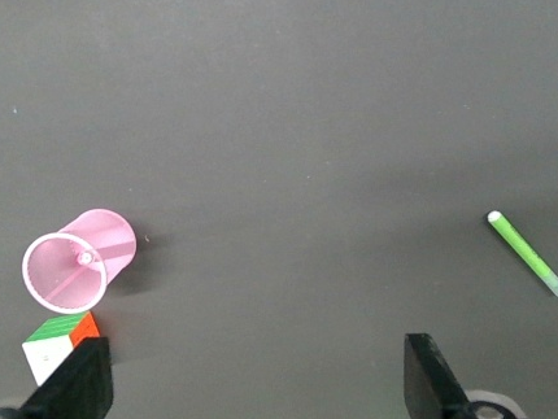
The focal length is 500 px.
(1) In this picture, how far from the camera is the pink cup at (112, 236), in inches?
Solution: 22.8 inches
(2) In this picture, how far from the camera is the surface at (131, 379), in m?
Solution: 0.672 meters
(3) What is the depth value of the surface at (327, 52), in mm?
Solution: 529 millimeters
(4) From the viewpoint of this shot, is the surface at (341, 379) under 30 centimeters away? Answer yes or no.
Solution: no
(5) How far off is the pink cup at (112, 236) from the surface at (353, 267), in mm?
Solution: 281 millimeters
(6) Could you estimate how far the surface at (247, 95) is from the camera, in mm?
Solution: 551 millimeters
